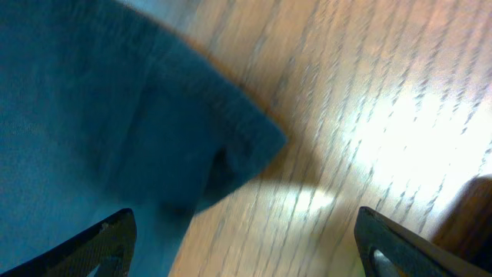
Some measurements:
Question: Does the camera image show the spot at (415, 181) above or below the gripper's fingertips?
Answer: above

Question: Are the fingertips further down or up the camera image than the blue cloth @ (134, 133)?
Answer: down

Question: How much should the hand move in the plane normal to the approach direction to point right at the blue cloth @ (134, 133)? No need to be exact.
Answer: left by 5 cm; up by 2 cm

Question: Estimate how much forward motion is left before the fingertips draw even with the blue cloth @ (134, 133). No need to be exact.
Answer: around 4 cm

